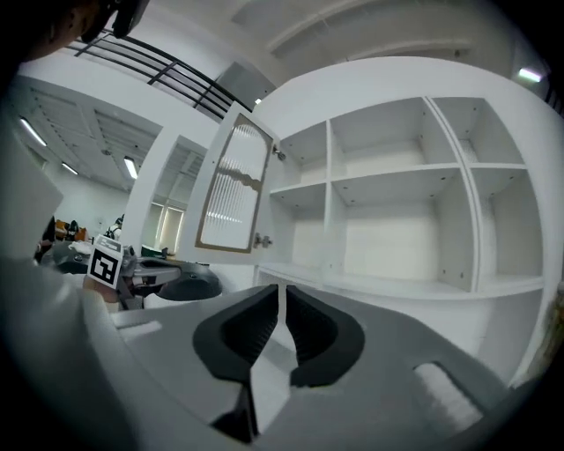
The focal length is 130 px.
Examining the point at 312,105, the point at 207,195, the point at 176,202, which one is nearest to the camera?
the point at 207,195

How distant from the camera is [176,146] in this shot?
4.400 feet

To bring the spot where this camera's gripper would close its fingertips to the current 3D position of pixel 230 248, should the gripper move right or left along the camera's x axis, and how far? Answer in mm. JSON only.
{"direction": "left", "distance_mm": 172}

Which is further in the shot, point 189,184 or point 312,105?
point 189,184

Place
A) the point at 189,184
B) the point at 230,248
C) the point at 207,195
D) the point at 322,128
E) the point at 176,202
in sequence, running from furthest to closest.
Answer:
the point at 176,202, the point at 189,184, the point at 322,128, the point at 230,248, the point at 207,195

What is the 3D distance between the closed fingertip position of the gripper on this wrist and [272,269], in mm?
387

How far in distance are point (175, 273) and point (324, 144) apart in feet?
2.550

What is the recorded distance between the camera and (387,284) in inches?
12.04

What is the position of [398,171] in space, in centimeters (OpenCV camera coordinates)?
(31.5, -13.9, 27.8)

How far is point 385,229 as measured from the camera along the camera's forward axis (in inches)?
17.96

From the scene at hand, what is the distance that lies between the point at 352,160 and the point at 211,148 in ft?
2.129

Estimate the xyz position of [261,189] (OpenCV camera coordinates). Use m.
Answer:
(-0.087, -0.140, 0.548)

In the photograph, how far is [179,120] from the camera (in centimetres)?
104.2

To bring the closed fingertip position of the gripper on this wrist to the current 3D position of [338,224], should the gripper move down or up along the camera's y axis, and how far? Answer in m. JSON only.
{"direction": "up", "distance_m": 0.049}

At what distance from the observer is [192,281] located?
66.2 centimetres

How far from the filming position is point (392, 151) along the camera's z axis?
0.476 meters

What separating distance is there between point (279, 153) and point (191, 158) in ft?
5.816

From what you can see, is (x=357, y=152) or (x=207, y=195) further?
(x=357, y=152)

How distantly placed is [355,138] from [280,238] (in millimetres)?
607

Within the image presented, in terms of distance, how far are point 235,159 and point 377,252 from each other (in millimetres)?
660

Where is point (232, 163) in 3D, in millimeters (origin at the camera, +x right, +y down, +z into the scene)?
(-183, -219, 450)

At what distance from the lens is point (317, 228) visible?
0.642 metres

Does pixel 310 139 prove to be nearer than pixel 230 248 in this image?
No

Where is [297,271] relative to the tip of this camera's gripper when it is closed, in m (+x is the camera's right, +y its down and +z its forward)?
(0.061, 0.117, 0.339)

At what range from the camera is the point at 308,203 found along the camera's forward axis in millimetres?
625

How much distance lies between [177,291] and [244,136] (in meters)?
0.846

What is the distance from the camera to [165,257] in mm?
3846
